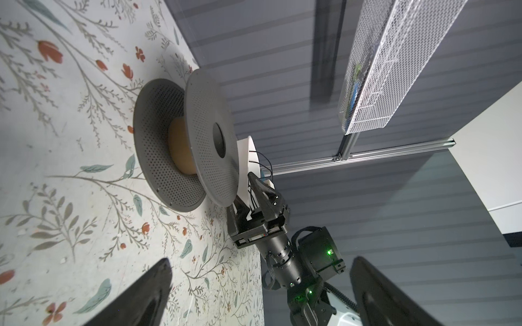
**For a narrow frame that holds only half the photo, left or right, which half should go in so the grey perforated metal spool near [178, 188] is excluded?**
right

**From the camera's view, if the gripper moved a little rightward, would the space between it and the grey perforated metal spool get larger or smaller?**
larger

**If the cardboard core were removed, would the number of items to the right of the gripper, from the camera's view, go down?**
no

